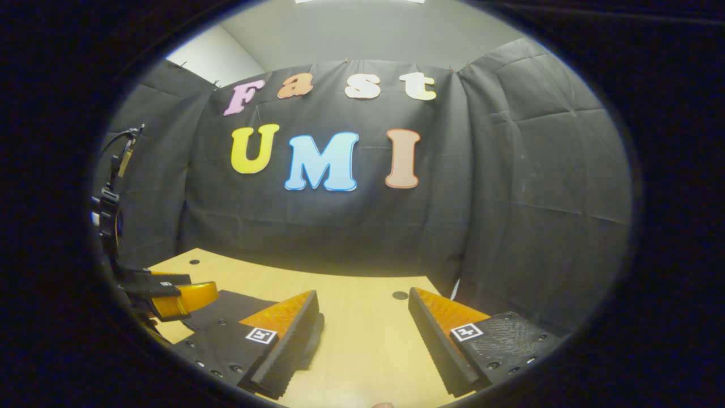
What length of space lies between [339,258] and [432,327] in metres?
0.811

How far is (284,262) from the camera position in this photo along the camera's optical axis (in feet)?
2.724

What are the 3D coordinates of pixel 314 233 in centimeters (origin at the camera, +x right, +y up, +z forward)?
(-22.6, -13.3, 83.1)

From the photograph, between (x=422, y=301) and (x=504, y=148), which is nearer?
(x=422, y=301)

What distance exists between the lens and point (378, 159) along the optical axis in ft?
2.749

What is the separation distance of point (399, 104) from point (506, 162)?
2.117 ft

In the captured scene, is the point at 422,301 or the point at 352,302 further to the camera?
the point at 352,302

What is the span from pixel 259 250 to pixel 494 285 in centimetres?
112.3

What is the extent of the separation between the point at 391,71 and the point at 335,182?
2.984 feet

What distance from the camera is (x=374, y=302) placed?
1.767 feet

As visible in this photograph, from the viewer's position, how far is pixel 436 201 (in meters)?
0.865

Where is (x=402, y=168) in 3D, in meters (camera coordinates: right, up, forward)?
(0.193, 0.225, 0.854)

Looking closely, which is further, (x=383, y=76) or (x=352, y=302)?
(x=383, y=76)

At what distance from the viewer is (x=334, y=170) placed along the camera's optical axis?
0.818 m

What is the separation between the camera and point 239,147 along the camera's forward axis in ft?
2.742

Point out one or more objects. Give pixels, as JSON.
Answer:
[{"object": "jeans", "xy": [231, 304]}, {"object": "cable", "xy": [115, 139]}]

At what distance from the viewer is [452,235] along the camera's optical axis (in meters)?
0.851

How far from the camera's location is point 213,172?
82.8 centimetres
